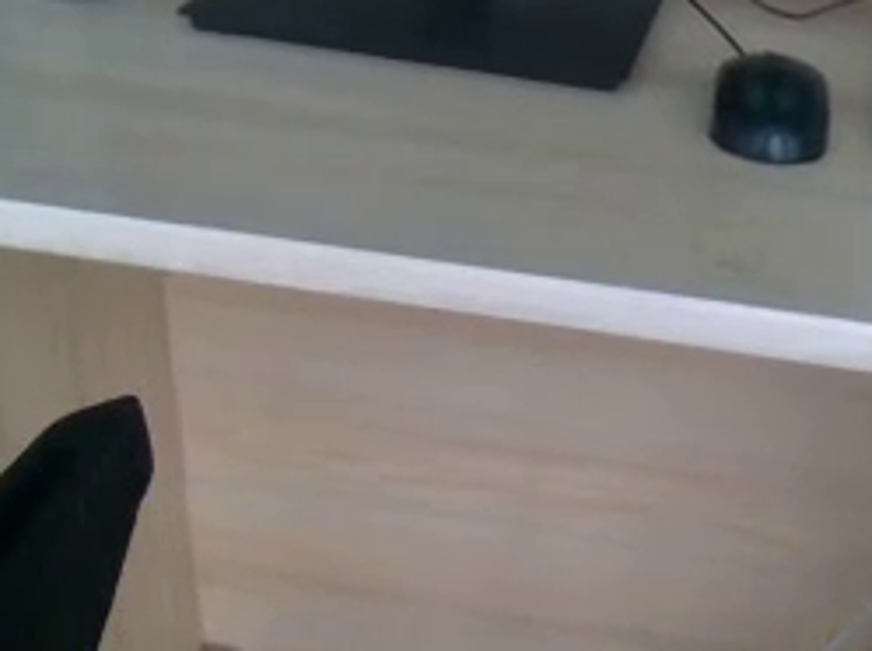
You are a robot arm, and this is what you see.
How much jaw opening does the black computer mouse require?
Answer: 5.1 cm
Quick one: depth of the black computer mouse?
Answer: 51.0 cm
